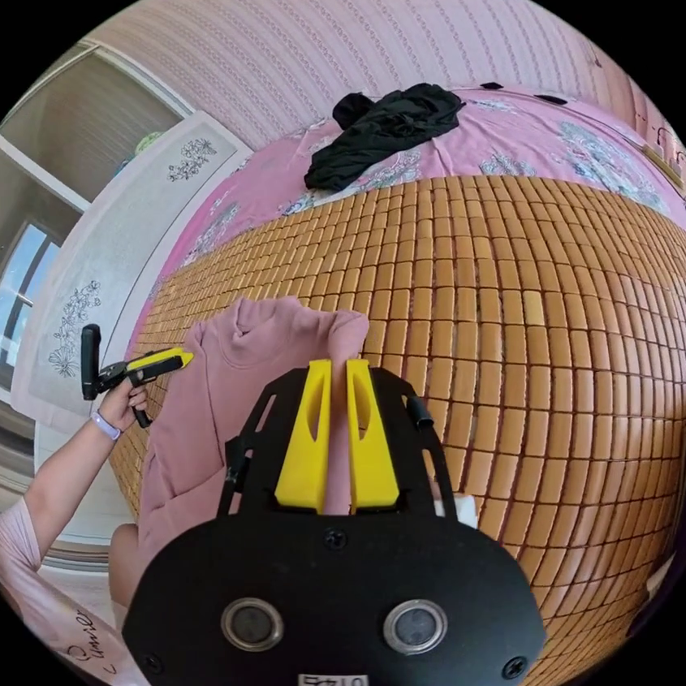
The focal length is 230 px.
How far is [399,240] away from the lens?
0.847 ft

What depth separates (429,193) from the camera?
0.270 metres

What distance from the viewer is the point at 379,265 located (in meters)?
0.253

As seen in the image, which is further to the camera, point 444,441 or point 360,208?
point 360,208

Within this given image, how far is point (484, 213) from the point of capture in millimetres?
222

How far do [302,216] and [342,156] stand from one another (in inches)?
5.82

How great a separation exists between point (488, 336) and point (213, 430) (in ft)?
1.075

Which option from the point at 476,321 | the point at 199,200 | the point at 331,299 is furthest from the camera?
the point at 199,200

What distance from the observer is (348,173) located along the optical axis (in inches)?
14.03

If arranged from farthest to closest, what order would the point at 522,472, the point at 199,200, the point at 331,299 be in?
the point at 199,200 → the point at 331,299 → the point at 522,472

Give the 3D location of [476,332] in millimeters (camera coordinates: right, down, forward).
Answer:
(115, -10, 178)

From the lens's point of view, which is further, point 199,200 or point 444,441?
point 199,200

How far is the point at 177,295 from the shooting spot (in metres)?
0.558

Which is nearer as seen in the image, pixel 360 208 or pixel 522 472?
pixel 522 472

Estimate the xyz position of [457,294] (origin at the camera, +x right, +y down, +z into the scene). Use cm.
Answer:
(10.8, -4.7, 19.9)

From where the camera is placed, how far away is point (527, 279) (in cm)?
17.2

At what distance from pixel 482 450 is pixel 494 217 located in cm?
25.0

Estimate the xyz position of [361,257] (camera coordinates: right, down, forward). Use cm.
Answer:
(2.4, -10.5, 27.1)

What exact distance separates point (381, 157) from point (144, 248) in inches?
38.15

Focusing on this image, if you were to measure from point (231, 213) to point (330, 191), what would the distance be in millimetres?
440

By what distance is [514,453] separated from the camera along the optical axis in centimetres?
12.8

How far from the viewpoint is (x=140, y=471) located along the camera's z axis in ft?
1.088

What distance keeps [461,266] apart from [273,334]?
215mm
